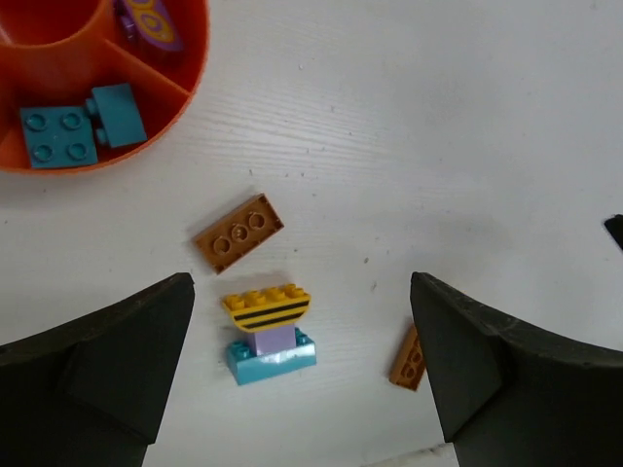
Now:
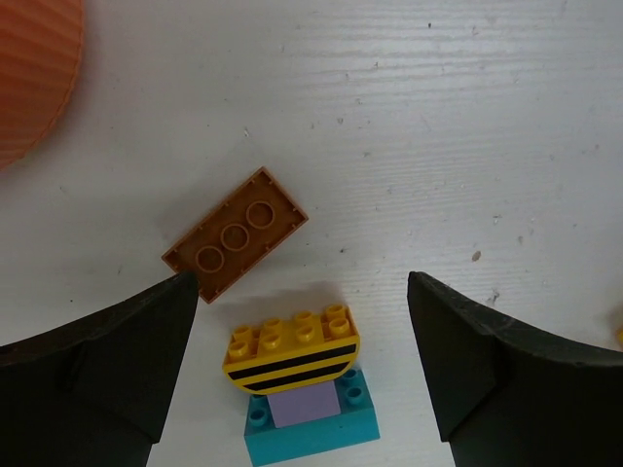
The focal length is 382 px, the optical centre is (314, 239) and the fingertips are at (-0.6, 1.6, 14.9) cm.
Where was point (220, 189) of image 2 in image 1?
[233, 203]
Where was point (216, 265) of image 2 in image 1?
[226, 249]
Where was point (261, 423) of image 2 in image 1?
[245, 354]
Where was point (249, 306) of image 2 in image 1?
[236, 282]
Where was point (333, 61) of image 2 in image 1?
[301, 142]
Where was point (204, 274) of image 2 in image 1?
[218, 256]
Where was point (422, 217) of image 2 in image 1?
[340, 234]
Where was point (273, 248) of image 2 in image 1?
[262, 242]
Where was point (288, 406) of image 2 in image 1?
[267, 340]
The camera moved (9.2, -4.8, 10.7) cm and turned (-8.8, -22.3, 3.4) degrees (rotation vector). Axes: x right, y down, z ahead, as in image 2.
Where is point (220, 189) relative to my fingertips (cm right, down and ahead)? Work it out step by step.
In image 1: (233, 203)
Lens distortion: small
Corrected for the turn = (233, 203) rotated by (8.8, 22.3, -3.4) degrees = (380, 143)
Parallax in x = 380 - 220 = 160 px
Pixels from centre = 380 - 314 = 66 px
Depth = (focal length * move right - pixels from centre * move ahead) / parallax = (382 * 9.2 - 66 * 10.7) / 160 = (3514.4 - 706.2) / 160 = 2808.2 / 160 = 17.6 cm
Right of the camera = (x - centre x) * depth / focal length = (220 - 314) * 17.6 / 382 = -4.3 cm
Down from the camera = (y - centre y) * depth / focal length = (189 - 239) * 17.6 / 382 = -2.3 cm
Offset = (right, down, depth) - fingertips = (-4.3, -2.3, 17.6) - (-0.6, 1.6, 14.9) = (-3.7, -3.9, 2.7) cm
Between the fingers? no
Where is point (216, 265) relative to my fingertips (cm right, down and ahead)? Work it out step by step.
In image 1: (226, 249)
Lens distortion: small
Corrected for the turn = (226, 249) rotated by (8.8, 22.3, -3.4) degrees = (376, 190)
Parallax in x = 376 - 216 = 160 px
Pixels from centre = 376 - 314 = 62 px
Depth = (focal length * move right - pixels from centre * move ahead) / parallax = (382 * 9.2 - 62 * 10.7) / 160 = (3514.4 - 663.4) / 160 = 2851 / 160 = 17.8 cm
Right of the camera = (x - centre x) * depth / focal length = (216 - 314) * 17.8 / 382 = -4.6 cm
Down from the camera = (y - centre y) * depth / focal length = (265 - 239) * 17.8 / 382 = 1.2 cm
Offset = (right, down, depth) - fingertips = (-4.6, 1.2, 17.8) - (-0.6, 1.6, 14.9) = (-4.0, -0.4, 2.9) cm
Between the fingers? no
